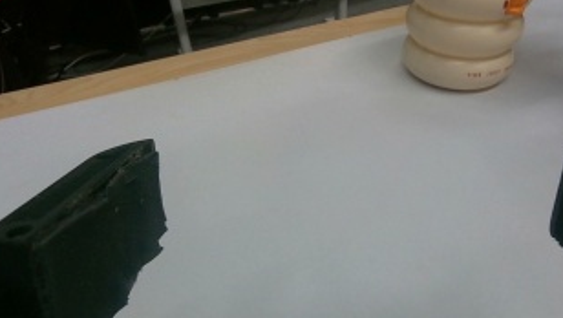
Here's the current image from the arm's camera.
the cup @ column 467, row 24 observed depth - 30 centimetres
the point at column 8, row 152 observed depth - 33 centimetres
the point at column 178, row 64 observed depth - 47 centimetres
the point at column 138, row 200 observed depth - 8 centimetres
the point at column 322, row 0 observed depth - 227 centimetres
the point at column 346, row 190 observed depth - 26 centimetres
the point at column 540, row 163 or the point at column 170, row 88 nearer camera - the point at column 540, row 163
